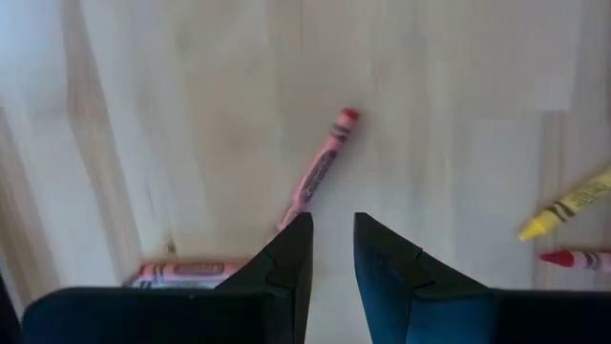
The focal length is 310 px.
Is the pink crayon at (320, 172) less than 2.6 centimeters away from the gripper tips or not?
no
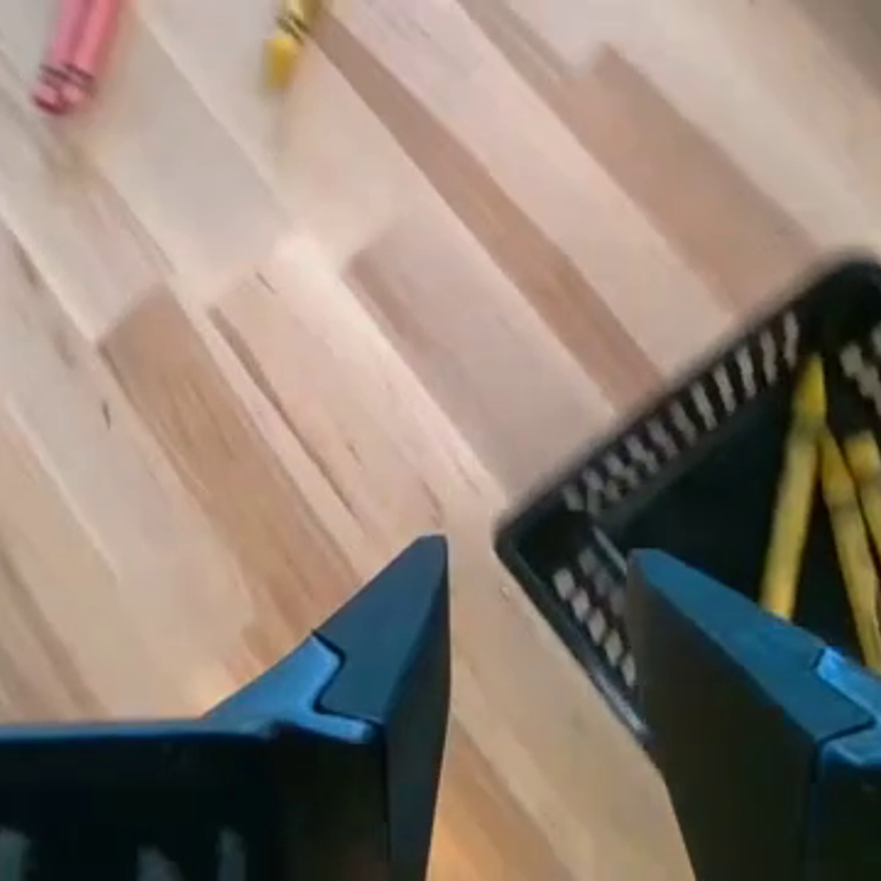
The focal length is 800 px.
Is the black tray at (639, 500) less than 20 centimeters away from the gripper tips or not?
yes
